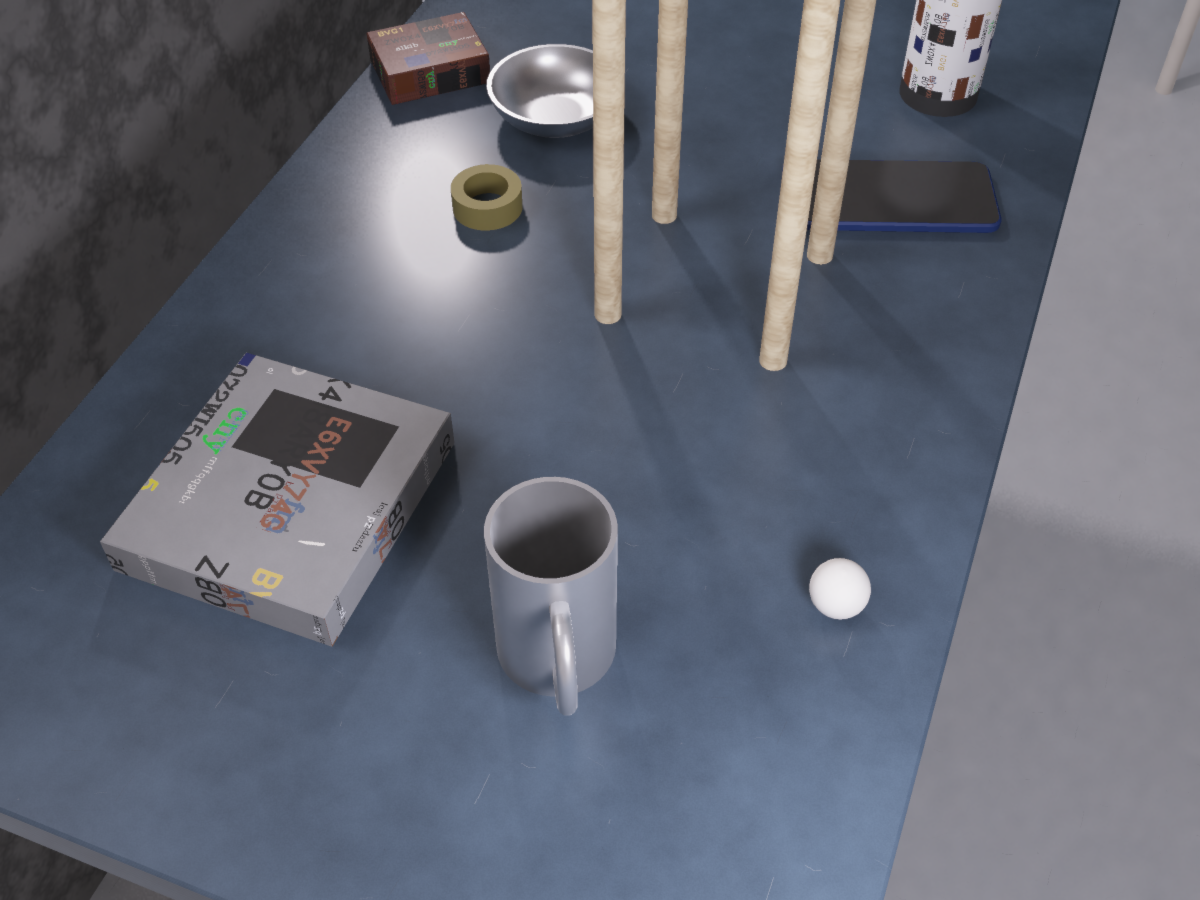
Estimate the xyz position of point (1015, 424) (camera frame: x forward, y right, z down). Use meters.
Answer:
(1.902, 0.575, -0.035)

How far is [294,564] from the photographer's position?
0.751m

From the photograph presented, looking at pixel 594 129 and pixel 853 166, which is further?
pixel 853 166

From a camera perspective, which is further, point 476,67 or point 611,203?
point 476,67

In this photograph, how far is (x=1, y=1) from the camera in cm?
98.5

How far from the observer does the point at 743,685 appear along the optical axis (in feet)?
2.413

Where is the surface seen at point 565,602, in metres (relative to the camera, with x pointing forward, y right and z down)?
(0.663, -0.017, 0.074)

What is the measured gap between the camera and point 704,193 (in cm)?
100.0

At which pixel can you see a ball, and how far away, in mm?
(840,588), 739 mm

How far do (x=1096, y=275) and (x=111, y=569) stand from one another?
1.706m

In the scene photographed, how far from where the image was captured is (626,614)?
2.509ft

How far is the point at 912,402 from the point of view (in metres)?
0.867

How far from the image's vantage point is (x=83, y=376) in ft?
3.938

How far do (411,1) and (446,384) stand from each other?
864 mm

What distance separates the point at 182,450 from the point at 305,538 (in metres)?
0.103

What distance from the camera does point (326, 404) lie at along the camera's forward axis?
828mm

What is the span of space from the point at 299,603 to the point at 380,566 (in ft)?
0.208

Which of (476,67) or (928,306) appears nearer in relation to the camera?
(928,306)
